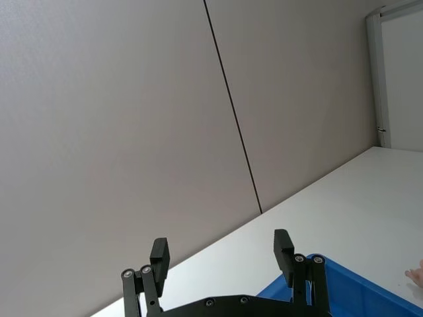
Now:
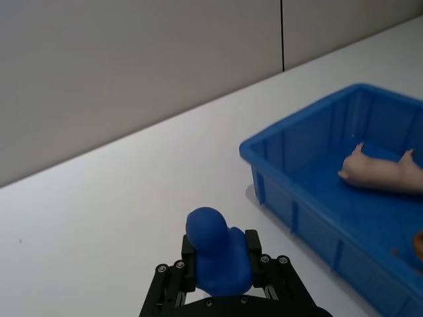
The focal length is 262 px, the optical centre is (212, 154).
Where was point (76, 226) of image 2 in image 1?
out of view
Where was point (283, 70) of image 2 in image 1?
[261, 212]
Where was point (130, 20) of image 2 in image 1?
[124, 203]
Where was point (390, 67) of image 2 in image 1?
[351, 206]
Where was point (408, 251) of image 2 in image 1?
out of view
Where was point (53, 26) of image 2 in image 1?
[62, 221]
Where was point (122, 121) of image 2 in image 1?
[117, 285]
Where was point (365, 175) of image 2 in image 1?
out of view
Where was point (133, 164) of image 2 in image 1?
out of view
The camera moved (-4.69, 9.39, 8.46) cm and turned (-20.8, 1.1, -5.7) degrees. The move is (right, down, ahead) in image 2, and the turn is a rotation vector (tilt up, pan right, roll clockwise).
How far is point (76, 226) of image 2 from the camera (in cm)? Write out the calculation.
Match in image 1: out of view, so can't triangulate
Depth ≈ 29.5 cm
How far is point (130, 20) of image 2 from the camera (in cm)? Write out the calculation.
Match in image 1: (124, 203)
Lens distortion: small
With the camera's turn undone = (124, 203) rotated by (20.8, -1.1, 5.7) degrees = (118, 98)
Parallax in y = 98 - 20 = 78 px
Pixels from centre = 98 - 154 = -56 px
Depth = (focal length * move down - pixels from centre * move ahead) / parallax = (262 * 9.39 - (-56) * 8.46) / 78 = (2460.18 - (-473.76)) / 78 = 2933.94 / 78 = 37.6 cm
